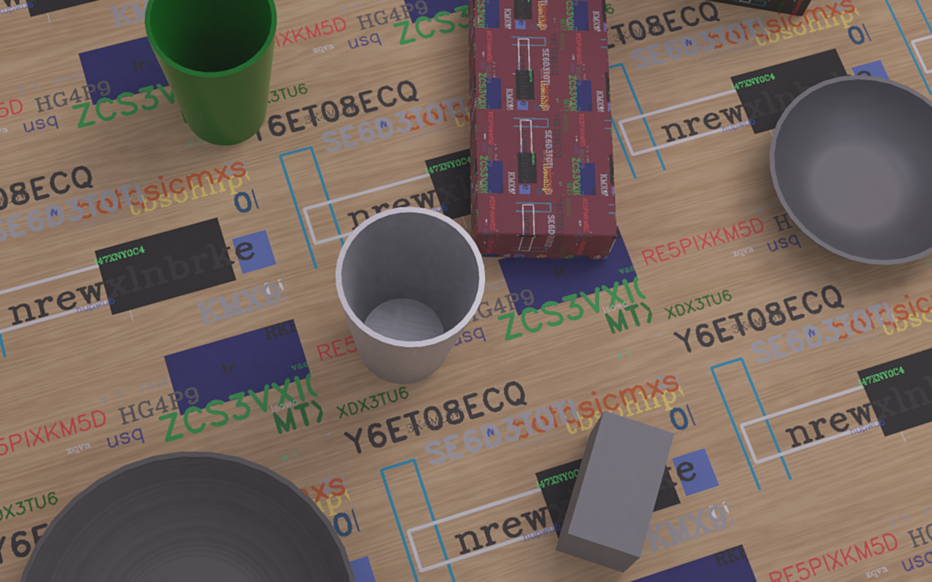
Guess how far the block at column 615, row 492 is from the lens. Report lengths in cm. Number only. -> 84.8
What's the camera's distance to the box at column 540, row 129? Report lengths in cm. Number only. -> 93.5
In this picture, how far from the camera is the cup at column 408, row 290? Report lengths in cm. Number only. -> 91.8
